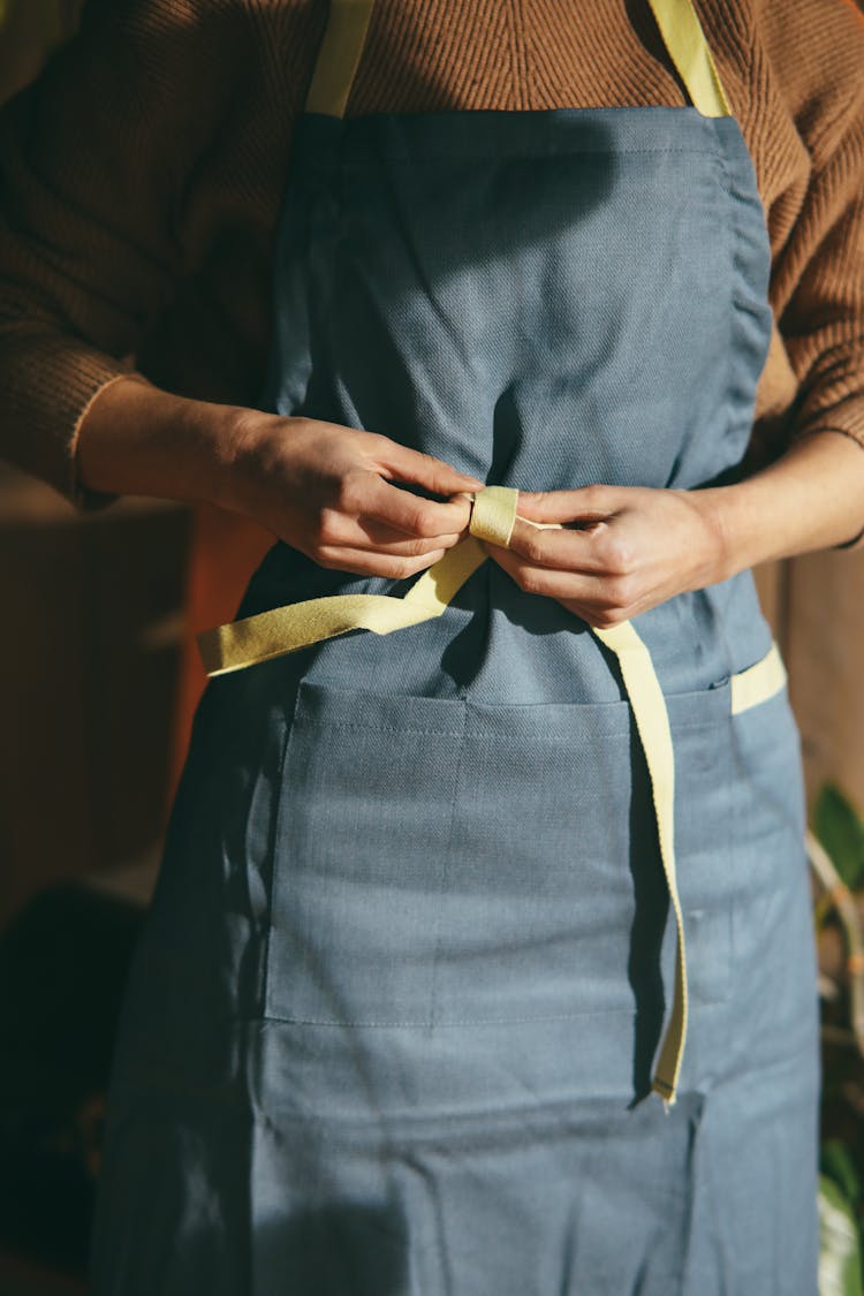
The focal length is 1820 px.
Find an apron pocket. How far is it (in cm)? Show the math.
Pixel: (487, 859)
Edge pixels: (273, 871), (725, 848)
Size in pixels = sqrt((725 - 273)^2 + (871 - 848)^2) = 453 px
True size ≈ 26.0 cm
Depth = focal length * true size / size in pixels = 1820 * 26.0 / 453 = 104.5 cm
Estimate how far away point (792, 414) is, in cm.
117.9
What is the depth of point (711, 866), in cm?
109.3
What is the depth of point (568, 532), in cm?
100.9
